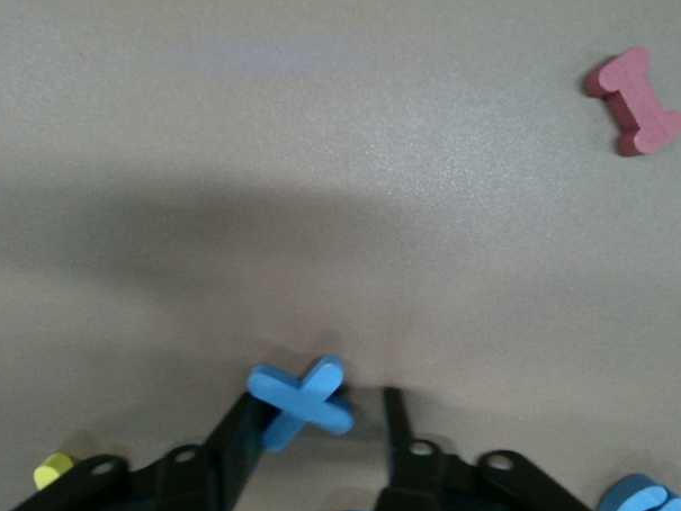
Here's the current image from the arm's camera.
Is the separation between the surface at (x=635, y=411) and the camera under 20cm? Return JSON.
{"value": true}
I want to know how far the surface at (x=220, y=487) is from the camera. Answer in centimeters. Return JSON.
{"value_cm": 11.6}
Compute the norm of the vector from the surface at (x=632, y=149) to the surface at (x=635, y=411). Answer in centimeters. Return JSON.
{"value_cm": 9.5}
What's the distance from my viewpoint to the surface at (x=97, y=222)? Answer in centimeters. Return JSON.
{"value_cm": 14.2}
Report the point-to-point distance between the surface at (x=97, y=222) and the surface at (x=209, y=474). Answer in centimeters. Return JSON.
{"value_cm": 8.7}
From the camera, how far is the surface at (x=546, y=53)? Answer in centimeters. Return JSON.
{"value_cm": 13.9}
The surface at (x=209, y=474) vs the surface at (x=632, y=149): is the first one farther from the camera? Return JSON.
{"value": false}
